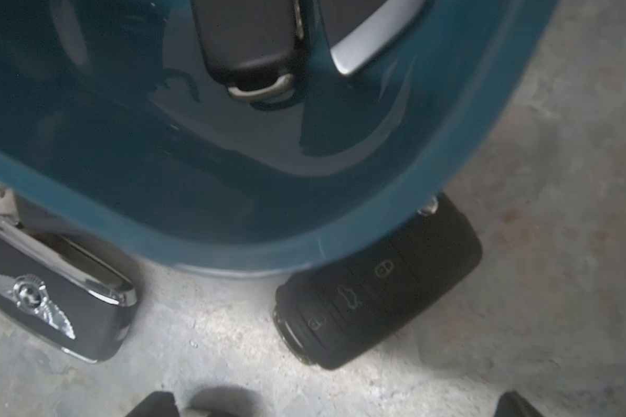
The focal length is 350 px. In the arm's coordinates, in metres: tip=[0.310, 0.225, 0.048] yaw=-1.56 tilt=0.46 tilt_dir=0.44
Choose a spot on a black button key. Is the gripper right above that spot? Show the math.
Black button key: at (380, 286)
Spot straight below the gripper: (347, 367)
Offset right in the picture ≈ 0.010 m
Offset up in the picture ≈ 0.027 m
Picture right, in the arm's axes = (cos(yaw), sin(yaw)) = (cos(-1.56), sin(-1.56)) = (0.011, -1.000)
Picture up, in the arm's axes = (-sin(yaw), cos(yaw)) = (1.000, 0.011)
Move = offset right × picture right + offset up × picture up = 0.010 × (0.011, -1.000) + 0.027 × (1.000, 0.011) = (0.027, -0.010) m
New position = tip + move = (0.310, 0.225) + (0.027, -0.010) = (0.337, 0.215) m
Length of the move = √(0.027² + (-0.010)²) = 0.029 m
Lined up (within 0.02 m)? 0.029 ≥ 0.02, so no
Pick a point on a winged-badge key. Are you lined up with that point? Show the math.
Winged-badge key: at (50, 292)
Spot straight below the gripper: (347, 367)
Offset right in the picture ≈ -0.113 m
Offset up in the picture ≈ 0.017 m
Picture right, in the arm's axes = (cos(yaw), sin(yaw)) = (cos(-1.56), sin(-1.56)) = (0.011, -1.000)
Picture up, in the arm's axes = (-sin(yaw), cos(yaw)) = (1.000, 0.011)
Move = offset right × picture right + offset up × picture up = -0.113 × (0.011, -1.000) + 0.017 × (1.000, 0.011) = (0.016, 0.113) m
New position = tip + move = (0.310, 0.225) + (0.016, 0.113) = (0.326, 0.338) m
Length of the move = √(0.016² + 0.113²) = 0.114 m
Lined up (within 0.02 m)? 0.114 ≥ 0.02, so no
